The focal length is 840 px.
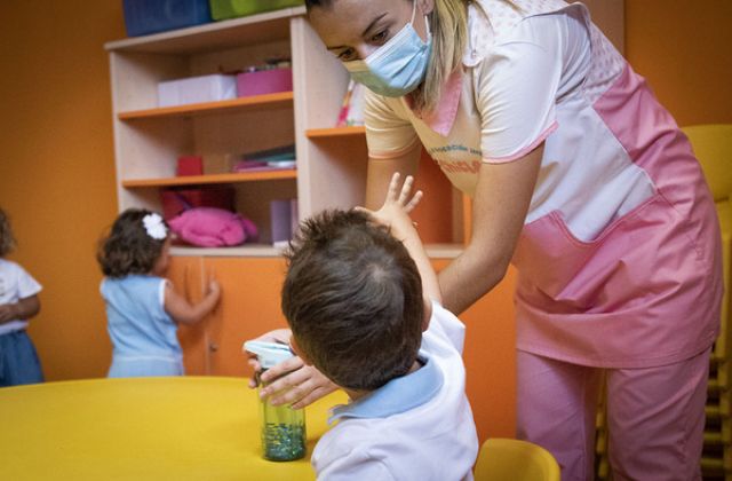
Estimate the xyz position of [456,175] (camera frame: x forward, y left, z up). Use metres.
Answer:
(1.42, -0.15, 0.11)

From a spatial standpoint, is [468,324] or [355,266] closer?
[355,266]

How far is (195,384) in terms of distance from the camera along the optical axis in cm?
168

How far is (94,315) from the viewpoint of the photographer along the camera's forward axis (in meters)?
4.05

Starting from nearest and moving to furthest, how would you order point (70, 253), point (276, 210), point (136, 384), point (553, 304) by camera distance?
point (553, 304), point (136, 384), point (276, 210), point (70, 253)

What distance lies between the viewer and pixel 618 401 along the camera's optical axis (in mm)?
1347

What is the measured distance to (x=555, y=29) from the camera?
119 centimetres

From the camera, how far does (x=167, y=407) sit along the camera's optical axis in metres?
1.51

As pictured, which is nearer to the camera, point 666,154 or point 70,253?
point 666,154

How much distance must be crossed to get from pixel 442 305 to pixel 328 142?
1889mm

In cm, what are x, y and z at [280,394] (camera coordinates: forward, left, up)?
(112, 11, -21)

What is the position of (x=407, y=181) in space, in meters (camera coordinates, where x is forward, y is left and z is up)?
(1.19, -0.06, 0.08)

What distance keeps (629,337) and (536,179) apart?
0.98 feet

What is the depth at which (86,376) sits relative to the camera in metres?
4.00

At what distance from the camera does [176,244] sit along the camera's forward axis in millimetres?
3449

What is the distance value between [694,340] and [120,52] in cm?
266

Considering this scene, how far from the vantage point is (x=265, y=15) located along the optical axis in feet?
9.51

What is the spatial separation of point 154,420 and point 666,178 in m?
0.92

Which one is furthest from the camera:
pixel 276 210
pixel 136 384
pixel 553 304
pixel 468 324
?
pixel 276 210

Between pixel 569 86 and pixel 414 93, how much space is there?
0.80 feet

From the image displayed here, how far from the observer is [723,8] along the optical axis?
2564mm

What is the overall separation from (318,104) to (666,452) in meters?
1.87

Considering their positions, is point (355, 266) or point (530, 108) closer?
point (355, 266)
